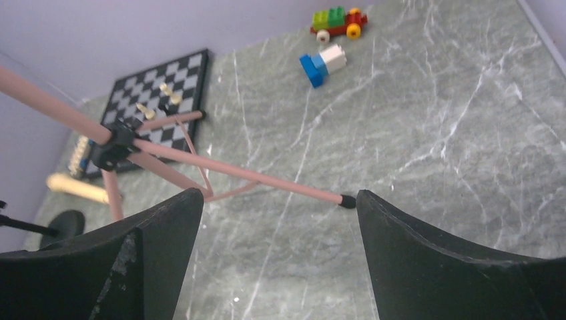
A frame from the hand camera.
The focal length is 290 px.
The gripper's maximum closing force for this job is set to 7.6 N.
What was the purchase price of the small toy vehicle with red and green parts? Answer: Cannot be determined from the photo.
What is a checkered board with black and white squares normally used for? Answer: It is normally used for playing board games such as chess or checkers.
I'm trying to tell which is farther from the camera, the point at (524, 73) or the point at (149, 139). Answer: The point at (149, 139) is further.
quick q: the point at (275, 108) under 380 mm from the cam? Reply YES or NO. Answer: NO
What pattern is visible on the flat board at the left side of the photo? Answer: A black and white checkered pattern.
What depth would a depth sensor at the camera report for the small brick car at (338, 22) in mm? Answer: The camera is 583 mm from the small brick car at (338, 22).
how far is it the point at (355, 115) to the small brick car at (338, 22)
Give it in mm. Answer: 213 mm or so.
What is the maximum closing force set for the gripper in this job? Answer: The maximum closing force is set to 7.6 N.
